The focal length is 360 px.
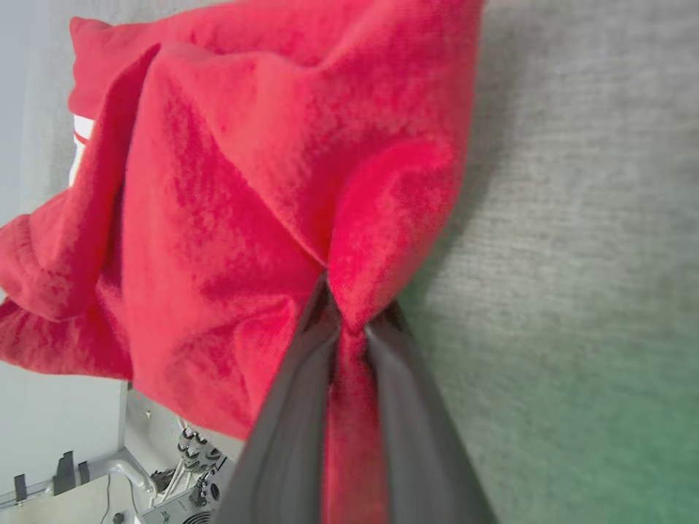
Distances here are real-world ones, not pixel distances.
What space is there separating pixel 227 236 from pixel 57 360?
13.7 cm

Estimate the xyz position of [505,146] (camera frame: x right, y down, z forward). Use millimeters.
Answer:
(35, -26, 79)

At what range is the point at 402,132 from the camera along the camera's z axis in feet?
0.267

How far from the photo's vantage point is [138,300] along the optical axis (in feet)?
0.462

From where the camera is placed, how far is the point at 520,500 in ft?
0.293

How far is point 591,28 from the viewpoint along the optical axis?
6.8 cm

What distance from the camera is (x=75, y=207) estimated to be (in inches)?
5.82

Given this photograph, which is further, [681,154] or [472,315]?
[472,315]

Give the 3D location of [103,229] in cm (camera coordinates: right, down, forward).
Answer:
(-10.9, -1.4, 15.6)

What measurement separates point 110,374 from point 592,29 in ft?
0.740

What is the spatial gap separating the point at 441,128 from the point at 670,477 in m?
0.087

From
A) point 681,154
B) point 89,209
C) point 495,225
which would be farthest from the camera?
point 89,209

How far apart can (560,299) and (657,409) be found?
28 millimetres

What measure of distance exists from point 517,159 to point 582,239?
0.071ft

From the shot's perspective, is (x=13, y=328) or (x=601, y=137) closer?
(x=601, y=137)

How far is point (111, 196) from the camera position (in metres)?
0.152

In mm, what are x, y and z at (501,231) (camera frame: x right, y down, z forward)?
(35, -7, 82)

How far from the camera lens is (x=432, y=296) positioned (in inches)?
3.72

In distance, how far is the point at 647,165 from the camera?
6.5 cm

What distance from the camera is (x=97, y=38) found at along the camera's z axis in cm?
17.5

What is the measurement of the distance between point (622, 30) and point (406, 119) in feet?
0.143

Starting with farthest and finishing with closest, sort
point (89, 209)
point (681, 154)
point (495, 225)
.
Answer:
point (89, 209)
point (495, 225)
point (681, 154)
